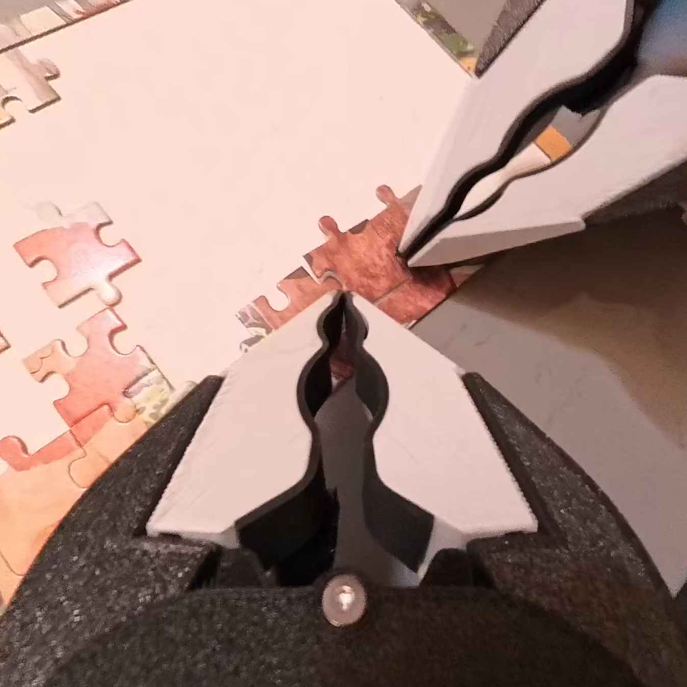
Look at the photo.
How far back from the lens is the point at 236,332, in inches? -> I'd say 6.3 inches.
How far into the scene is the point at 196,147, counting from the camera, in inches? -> The depth is 7.0 inches.
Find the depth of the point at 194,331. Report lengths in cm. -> Its depth is about 15.8 centimeters.
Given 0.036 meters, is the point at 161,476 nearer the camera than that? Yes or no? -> No
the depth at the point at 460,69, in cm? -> About 20.8 centimeters.
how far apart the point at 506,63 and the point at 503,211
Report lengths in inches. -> Straight line: 1.7 inches.
